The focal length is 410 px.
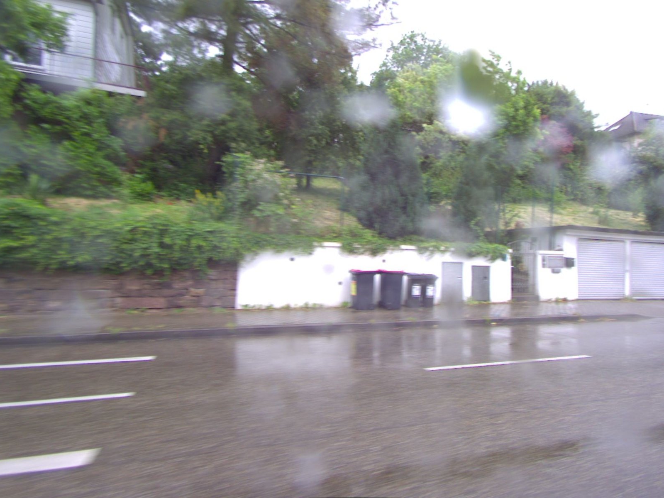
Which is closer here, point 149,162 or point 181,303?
point 181,303

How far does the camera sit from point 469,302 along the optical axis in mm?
12291

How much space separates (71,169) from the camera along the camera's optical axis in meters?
12.4

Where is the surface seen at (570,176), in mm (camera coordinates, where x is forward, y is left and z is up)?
(32762, -19753, 5790)

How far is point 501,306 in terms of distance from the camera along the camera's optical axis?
12960mm

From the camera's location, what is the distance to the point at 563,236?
14.1 m

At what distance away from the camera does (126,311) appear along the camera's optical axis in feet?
31.0

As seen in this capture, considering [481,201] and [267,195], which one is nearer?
[267,195]

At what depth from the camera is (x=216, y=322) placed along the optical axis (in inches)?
399

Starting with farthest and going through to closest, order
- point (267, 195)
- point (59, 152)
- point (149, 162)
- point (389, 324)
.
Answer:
point (149, 162) → point (59, 152) → point (267, 195) → point (389, 324)

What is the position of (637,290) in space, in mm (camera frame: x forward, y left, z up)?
(15114, -11839, -1557)

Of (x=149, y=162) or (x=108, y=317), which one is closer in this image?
(x=108, y=317)

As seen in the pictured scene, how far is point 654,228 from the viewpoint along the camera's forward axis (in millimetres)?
16483

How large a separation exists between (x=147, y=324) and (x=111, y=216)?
368 cm

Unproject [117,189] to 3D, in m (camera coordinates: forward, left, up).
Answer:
(11.87, 5.98, 1.59)

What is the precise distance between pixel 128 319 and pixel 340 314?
511 cm

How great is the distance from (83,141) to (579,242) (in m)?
16.5

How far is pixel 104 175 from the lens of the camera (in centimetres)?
1295

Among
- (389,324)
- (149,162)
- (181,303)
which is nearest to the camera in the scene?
(389,324)

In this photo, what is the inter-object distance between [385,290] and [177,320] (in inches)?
205

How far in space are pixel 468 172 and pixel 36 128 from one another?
1303cm

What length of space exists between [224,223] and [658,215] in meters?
17.2

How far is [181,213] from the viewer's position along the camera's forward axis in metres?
11.6
